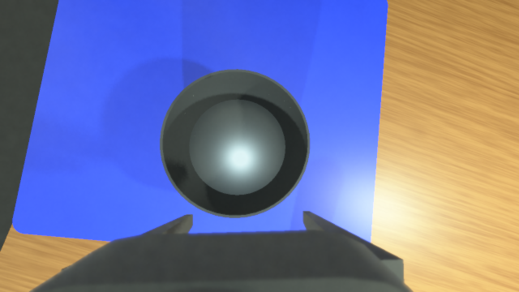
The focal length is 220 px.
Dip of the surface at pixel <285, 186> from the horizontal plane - 86°
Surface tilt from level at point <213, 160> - 0°
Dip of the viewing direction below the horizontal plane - 84°
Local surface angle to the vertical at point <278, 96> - 4°
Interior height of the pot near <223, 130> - 6.3 cm
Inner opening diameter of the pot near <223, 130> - 14.2 cm
